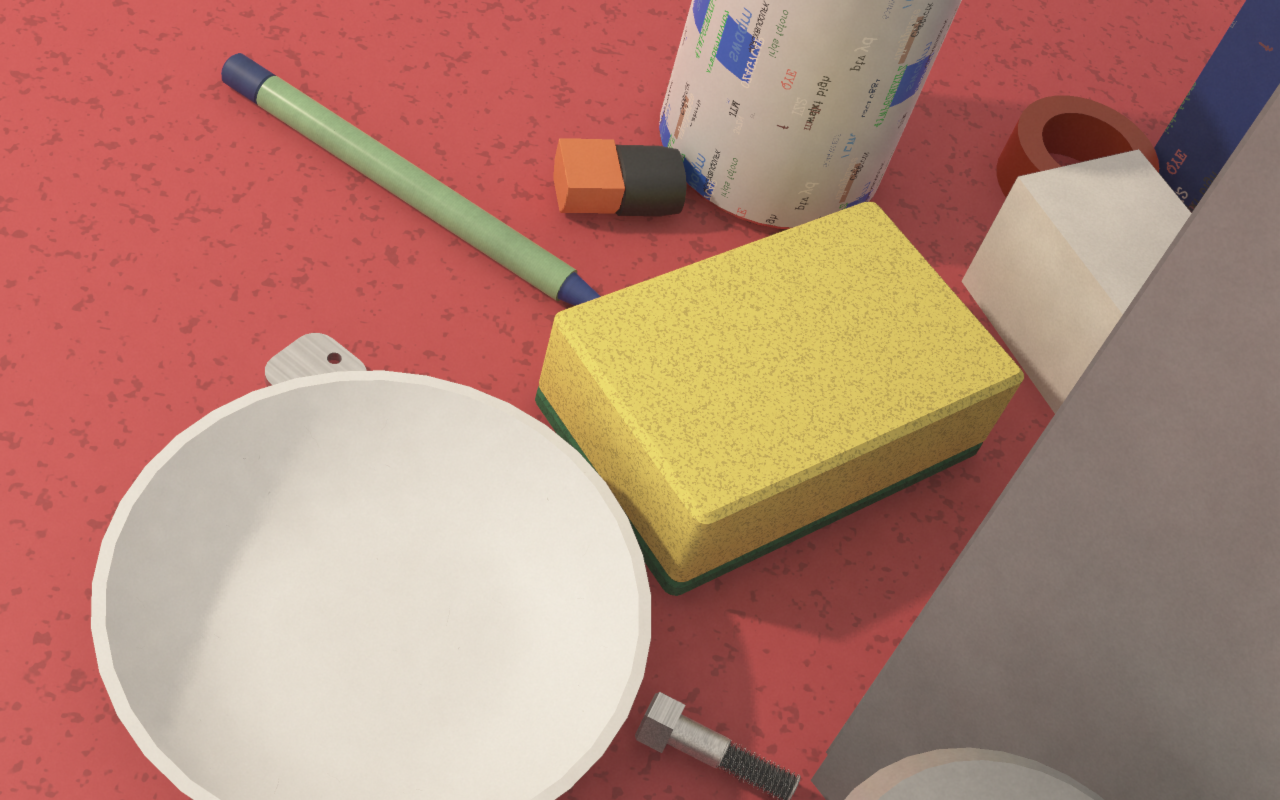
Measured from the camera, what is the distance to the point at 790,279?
434 mm

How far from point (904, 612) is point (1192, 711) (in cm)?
15.2

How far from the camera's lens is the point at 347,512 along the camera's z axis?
0.401m

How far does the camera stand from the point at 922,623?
0.325 m

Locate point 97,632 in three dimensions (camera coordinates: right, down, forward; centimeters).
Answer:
(-11.7, 5.0, 34.5)

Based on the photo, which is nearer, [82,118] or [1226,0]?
[82,118]

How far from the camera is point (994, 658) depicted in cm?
31.0

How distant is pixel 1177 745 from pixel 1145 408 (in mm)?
65

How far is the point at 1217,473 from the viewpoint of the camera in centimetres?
24.7

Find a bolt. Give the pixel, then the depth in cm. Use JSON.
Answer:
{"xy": [710, 747], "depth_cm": 37.7}

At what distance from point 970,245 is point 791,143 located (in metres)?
0.081

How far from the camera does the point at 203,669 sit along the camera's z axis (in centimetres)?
36.7

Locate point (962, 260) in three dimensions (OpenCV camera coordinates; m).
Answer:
(0.102, -0.044, 0.507)

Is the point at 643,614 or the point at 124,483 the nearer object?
the point at 643,614

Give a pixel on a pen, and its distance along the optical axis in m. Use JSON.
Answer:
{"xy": [407, 181], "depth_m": 0.467}

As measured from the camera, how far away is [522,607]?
39.4 centimetres

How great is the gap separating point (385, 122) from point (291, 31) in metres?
0.048

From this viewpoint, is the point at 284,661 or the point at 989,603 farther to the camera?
the point at 284,661

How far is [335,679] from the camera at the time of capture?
374mm
